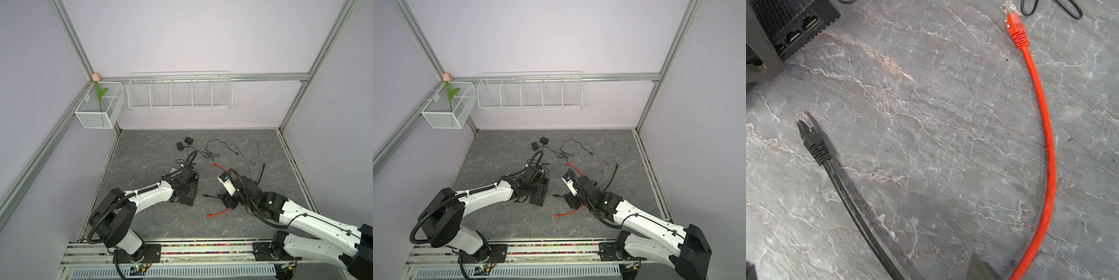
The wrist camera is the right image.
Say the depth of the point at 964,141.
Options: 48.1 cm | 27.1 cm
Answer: 27.1 cm
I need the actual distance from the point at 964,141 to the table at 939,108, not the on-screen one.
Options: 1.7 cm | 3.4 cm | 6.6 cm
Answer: 3.4 cm
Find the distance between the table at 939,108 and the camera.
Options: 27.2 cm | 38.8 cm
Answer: 27.2 cm
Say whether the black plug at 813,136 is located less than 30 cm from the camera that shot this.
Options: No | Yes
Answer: Yes
